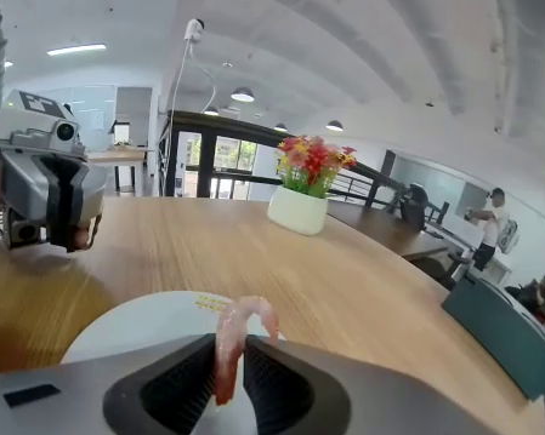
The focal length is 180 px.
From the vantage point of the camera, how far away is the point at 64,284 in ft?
0.318

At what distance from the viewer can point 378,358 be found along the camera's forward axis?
0.447 ft

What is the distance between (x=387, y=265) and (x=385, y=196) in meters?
5.371

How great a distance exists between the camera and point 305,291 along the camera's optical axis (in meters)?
0.205

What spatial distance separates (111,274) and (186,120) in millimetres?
676

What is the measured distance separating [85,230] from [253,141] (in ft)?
2.616

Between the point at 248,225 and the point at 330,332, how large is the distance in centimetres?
23.8

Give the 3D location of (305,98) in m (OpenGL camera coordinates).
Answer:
(1.274, 4.194, -6.184)

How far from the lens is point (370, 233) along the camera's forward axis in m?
0.596

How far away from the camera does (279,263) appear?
0.247 meters

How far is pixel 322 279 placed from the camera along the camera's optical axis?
239mm

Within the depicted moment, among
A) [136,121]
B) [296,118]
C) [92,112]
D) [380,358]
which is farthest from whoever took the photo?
[296,118]

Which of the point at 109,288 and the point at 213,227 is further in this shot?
the point at 213,227

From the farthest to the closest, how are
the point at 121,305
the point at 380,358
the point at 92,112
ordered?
the point at 92,112, the point at 380,358, the point at 121,305

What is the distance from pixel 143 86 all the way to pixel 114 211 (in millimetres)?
5465

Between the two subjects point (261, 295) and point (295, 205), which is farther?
point (295, 205)

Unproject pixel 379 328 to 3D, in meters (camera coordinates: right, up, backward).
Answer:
(0.125, -0.117, -0.174)

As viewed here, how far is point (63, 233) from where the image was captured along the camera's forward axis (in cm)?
10.3

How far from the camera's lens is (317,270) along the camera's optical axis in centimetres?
25.7

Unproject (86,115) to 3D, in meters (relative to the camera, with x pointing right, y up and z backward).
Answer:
(-4.260, 2.779, -2.849)

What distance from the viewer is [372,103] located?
219.47 inches

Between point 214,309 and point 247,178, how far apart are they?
31.55 inches

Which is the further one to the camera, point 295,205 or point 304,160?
point 295,205
